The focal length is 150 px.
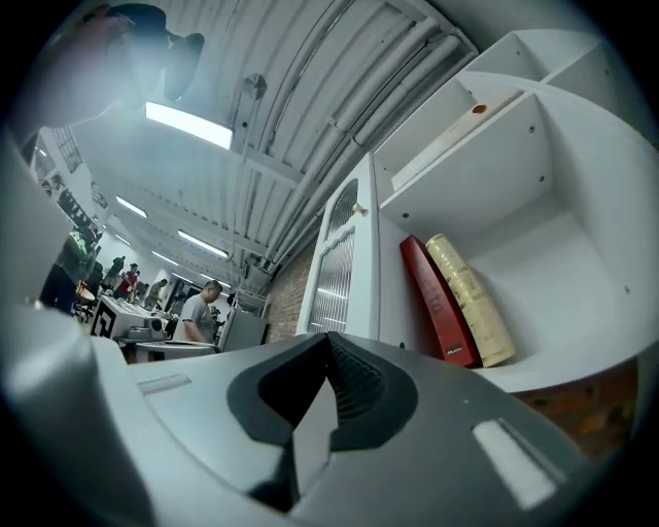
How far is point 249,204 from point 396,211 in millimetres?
2417

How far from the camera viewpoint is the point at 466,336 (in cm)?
15.3

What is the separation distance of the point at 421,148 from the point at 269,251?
7.970ft

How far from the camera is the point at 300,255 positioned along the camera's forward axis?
2.23 m

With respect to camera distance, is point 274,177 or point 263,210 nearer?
point 274,177

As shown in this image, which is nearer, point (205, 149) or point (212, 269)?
point (205, 149)

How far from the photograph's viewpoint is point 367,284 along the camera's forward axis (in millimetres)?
242

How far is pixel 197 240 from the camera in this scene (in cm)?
260.1

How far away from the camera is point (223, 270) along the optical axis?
437.9 cm

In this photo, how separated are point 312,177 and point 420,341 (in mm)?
1375

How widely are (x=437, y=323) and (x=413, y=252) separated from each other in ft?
0.46

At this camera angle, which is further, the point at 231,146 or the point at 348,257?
the point at 231,146

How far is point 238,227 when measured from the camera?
272.2cm

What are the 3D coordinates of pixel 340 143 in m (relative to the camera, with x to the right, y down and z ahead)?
(0.077, -0.889, 1.023)

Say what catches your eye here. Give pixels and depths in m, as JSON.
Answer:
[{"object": "cabinet door", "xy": [344, 264], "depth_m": 0.357}, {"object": "tan book", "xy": [469, 293], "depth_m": 0.173}, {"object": "red book", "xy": [439, 297], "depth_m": 0.206}]

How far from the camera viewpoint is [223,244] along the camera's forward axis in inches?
122.80

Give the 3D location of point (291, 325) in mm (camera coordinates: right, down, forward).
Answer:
(-365, 629, 1396)

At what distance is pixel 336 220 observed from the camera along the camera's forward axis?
20.78 inches
